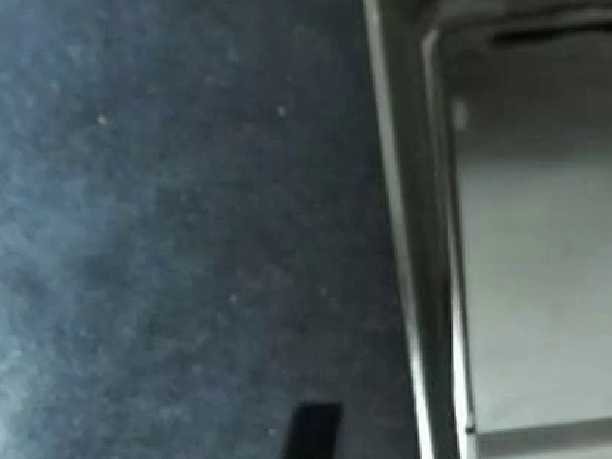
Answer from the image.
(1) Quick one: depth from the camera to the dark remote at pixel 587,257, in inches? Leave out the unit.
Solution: 5.9
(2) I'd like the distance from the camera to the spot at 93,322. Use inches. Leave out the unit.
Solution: 7.3
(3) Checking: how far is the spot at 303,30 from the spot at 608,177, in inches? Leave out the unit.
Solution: 1.9
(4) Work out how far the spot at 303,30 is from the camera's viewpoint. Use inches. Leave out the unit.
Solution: 6.2
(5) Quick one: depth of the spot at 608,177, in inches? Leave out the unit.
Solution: 5.7
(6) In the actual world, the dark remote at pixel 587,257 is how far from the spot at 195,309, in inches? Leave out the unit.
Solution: 2.5
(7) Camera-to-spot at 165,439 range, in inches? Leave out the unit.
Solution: 7.5
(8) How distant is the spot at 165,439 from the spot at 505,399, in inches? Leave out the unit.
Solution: 2.4
